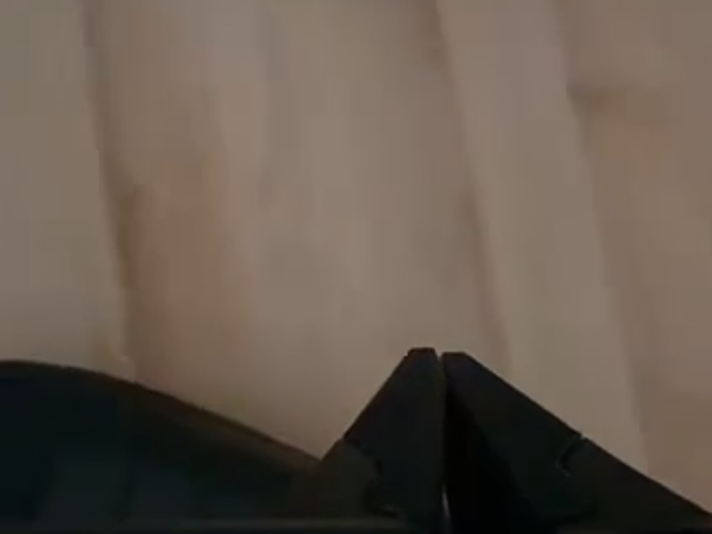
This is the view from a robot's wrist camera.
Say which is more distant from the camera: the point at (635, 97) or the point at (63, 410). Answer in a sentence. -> That's the point at (635, 97).
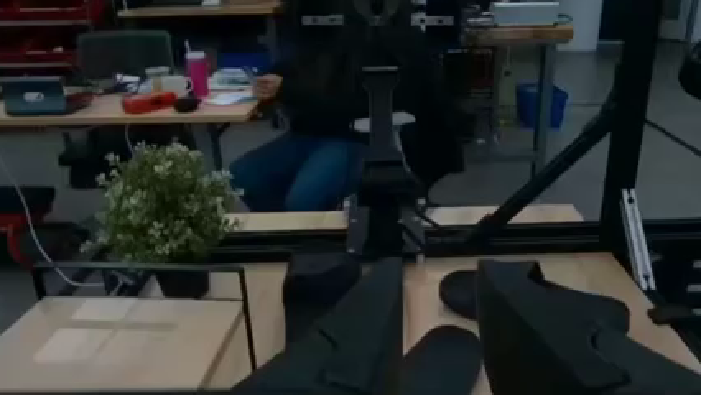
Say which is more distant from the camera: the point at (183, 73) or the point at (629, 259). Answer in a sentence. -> That's the point at (183, 73).
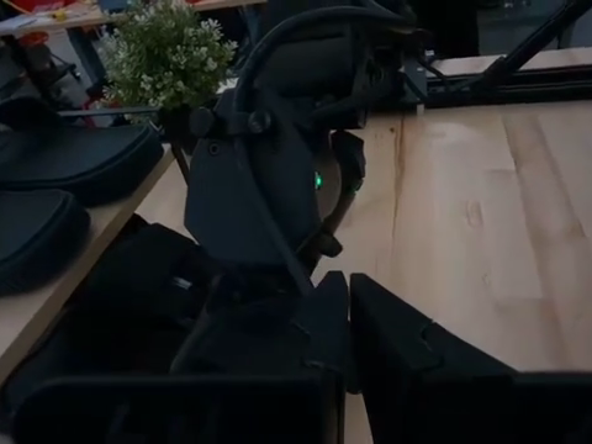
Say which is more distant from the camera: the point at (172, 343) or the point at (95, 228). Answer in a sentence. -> That's the point at (172, 343).
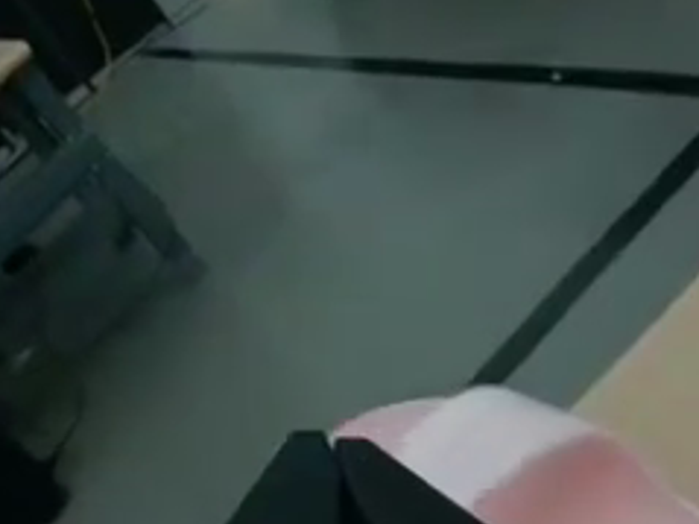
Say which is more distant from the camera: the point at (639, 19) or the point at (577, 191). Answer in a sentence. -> That's the point at (639, 19).
